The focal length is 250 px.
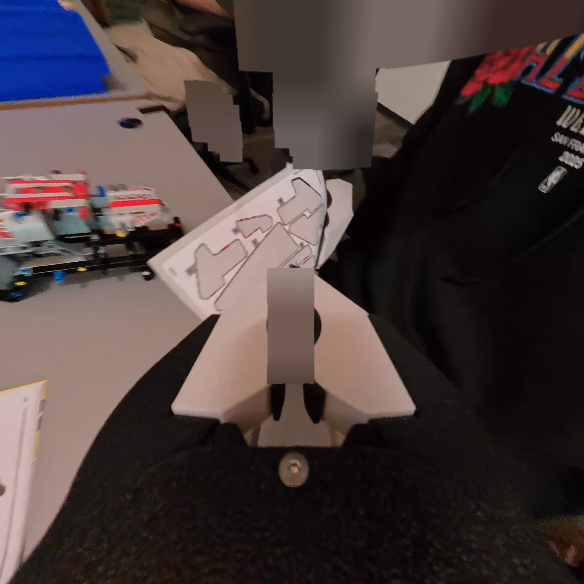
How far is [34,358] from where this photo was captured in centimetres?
21.1

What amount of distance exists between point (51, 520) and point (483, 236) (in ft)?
1.211

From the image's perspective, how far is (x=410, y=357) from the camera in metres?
0.079

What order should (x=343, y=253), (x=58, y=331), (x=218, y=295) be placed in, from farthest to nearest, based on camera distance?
(x=343, y=253) → (x=58, y=331) → (x=218, y=295)

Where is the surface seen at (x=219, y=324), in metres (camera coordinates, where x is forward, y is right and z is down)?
(0.092, -0.026, 0.012)

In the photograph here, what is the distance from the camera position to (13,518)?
6.22 inches

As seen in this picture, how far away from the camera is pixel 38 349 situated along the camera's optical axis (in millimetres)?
215

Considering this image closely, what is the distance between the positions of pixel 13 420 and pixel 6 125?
0.426 m

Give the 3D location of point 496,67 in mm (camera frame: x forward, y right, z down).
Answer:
(214, 173, -189)

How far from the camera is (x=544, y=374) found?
166 mm

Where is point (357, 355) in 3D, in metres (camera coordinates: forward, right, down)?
(0.080, 0.021, 0.020)

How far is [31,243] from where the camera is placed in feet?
0.661

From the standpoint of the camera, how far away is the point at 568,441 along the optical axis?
16.2cm

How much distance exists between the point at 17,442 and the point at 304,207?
25.4 cm

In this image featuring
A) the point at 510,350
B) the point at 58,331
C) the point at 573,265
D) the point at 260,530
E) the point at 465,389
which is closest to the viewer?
the point at 260,530

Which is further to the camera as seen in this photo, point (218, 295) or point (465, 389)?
point (465, 389)

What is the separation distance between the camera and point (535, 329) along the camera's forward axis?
6.76 inches

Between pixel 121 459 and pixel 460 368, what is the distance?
238 mm

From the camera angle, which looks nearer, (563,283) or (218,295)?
(218,295)

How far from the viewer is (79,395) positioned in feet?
0.658

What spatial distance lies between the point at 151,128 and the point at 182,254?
420mm

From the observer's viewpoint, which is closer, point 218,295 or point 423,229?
point 218,295
